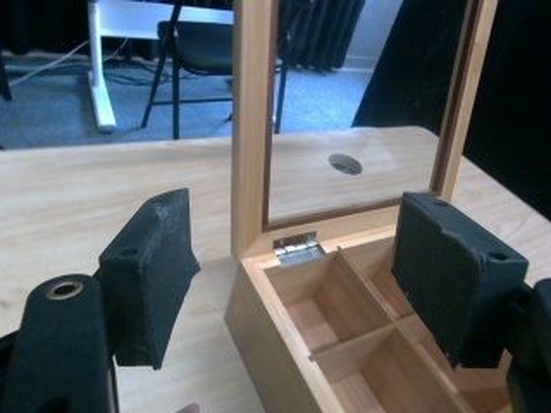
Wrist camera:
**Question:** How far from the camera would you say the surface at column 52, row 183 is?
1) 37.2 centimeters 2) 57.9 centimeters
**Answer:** 1) 37.2 centimeters

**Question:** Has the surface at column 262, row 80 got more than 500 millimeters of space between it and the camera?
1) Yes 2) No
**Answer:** 2) No

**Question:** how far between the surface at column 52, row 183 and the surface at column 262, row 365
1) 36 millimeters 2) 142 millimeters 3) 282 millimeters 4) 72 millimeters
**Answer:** 3) 282 millimeters

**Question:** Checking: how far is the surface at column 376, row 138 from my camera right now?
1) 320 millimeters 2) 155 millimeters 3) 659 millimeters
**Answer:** 1) 320 millimeters

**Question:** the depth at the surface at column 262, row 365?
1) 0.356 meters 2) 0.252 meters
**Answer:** 2) 0.252 meters

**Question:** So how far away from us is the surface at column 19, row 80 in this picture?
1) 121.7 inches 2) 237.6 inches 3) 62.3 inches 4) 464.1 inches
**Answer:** 3) 62.3 inches

